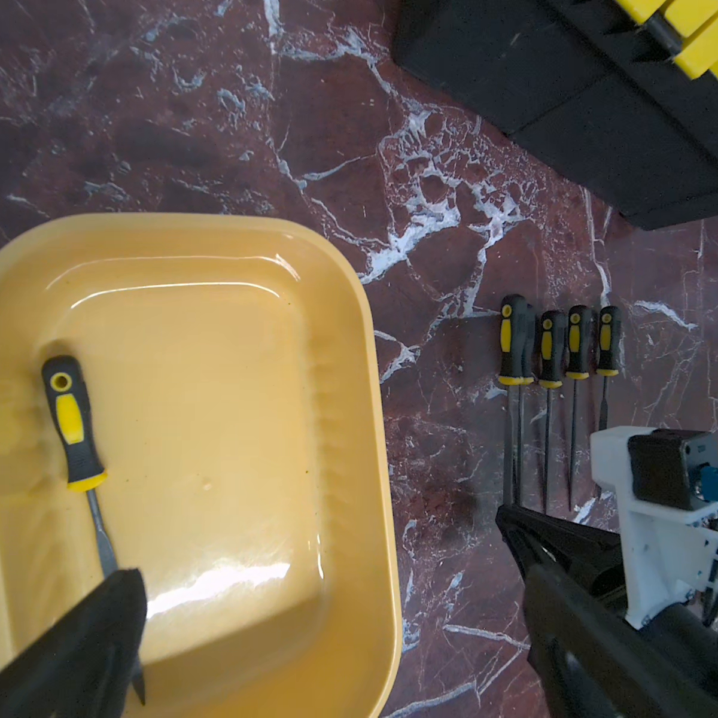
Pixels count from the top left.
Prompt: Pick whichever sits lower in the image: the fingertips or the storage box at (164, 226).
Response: the fingertips

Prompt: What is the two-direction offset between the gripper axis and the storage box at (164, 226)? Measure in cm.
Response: left by 6.9 cm, then up by 5.9 cm

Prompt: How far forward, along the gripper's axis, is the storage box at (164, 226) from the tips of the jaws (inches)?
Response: 4.2 in

